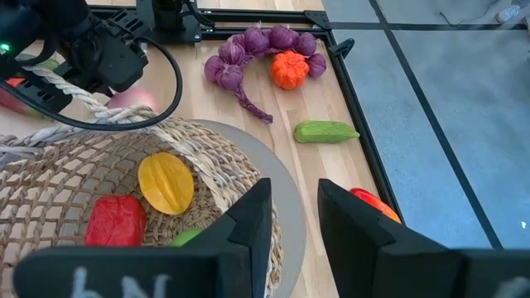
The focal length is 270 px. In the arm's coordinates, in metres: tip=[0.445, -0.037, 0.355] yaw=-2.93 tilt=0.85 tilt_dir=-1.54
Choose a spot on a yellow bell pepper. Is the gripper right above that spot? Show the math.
Yellow bell pepper: at (164, 174)
Spot straight below the gripper: (225, 260)
Gap right in the image ~ -0.101 m
Gap up in the image ~ 0.107 m
Image right, in the arm's axes = (cos(yaw), sin(yaw)) = (cos(-2.93), sin(-2.93)) = (-0.978, -0.210)
Image up, in the arm's axes = (-sin(yaw), cos(yaw)) = (0.210, -0.978)
Move = gap right * image right + gap up * image up = -0.101 * (-0.978, -0.210) + 0.107 * (0.210, -0.978) = (0.121, -0.083) m
Target = tip + move = (0.445, -0.037) + (0.121, -0.083) = (0.566, -0.120) m
Distance to move = sqrt(0.121**2 + (-0.083)**2) = 0.147 m
Lined up (within 0.02 m)? 0.147 >= 0.02, so no
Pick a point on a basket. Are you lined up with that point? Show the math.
Basket: at (69, 165)
Spot straight below the gripper: (225, 260)
Gap right in the image ~ -0.238 m
Gap up in the image ~ 0.118 m
Image right, in the arm's axes = (cos(yaw), sin(yaw)) = (cos(-2.93), sin(-2.93)) = (-0.978, -0.210)
Image up, in the arm's axes = (-sin(yaw), cos(yaw)) = (0.210, -0.978)
Move = gap right * image right + gap up * image up = -0.238 * (-0.978, -0.210) + 0.118 * (0.210, -0.978) = (0.258, -0.065) m
Target = tip + move = (0.445, -0.037) + (0.258, -0.065) = (0.703, -0.102) m
Distance to move = sqrt(0.258**2 + (-0.065)**2) = 0.266 m
Lined up (within 0.02 m)? 0.266 >= 0.02, so no
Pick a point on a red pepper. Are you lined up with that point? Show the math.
Red pepper: at (117, 223)
Spot straight below the gripper: (225, 260)
Gap right in the image ~ -0.149 m
Gap up in the image ~ 0.035 m
Image right, in the arm's axes = (cos(yaw), sin(yaw)) = (cos(-2.93), sin(-2.93)) = (-0.978, -0.210)
Image up, in the arm's axes = (-sin(yaw), cos(yaw)) = (0.210, -0.978)
Move = gap right * image right + gap up * image up = -0.149 * (-0.978, -0.210) + 0.035 * (0.210, -0.978) = (0.153, -0.003) m
Target = tip + move = (0.445, -0.037) + (0.153, -0.003) = (0.598, -0.040) m
Distance to move = sqrt(0.153**2 + (-0.003)**2) = 0.153 m
Lined up (within 0.02 m)? 0.153 >= 0.02, so no
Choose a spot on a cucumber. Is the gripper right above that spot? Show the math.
Cucumber: at (313, 132)
Spot straight below the gripper: (225, 260)
Gap right in the image ~ 0.149 m
Gap up in the image ~ 0.230 m
Image right, in the arm's axes = (cos(yaw), sin(yaw)) = (cos(-2.93), sin(-2.93)) = (-0.978, -0.210)
Image up, in the arm's axes = (-sin(yaw), cos(yaw)) = (0.210, -0.978)
Move = gap right * image right + gap up * image up = 0.149 * (-0.978, -0.210) + 0.230 * (0.210, -0.978) = (-0.097, -0.256) m
Target = tip + move = (0.445, -0.037) + (-0.097, -0.256) = (0.348, -0.293) m
Distance to move = sqrt((-0.097)**2 + (-0.256)**2) = 0.274 m
Lined up (within 0.02 m)? 0.274 >= 0.02, so no
